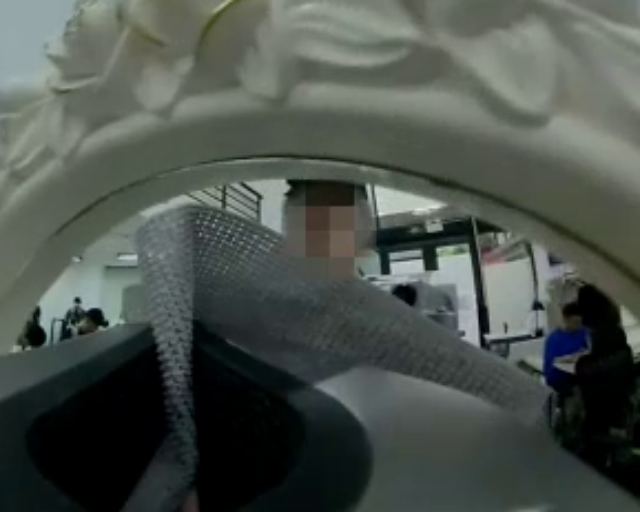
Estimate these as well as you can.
| viewer distance to pixel <98, 7> (centimeters) | 7.7 |
| measured depth of pixel <293, 67> (centimeters) | 7.9 |
| farther object (pixel <226, 123> | pixel <34, 382>) | pixel <226, 123> |
| larger camera distance pixel <71, 154> or pixel <342, 52> | pixel <71, 154> |
| pixel <167, 349> to pixel <342, 52> straight line (centimeters) | 9.6 |
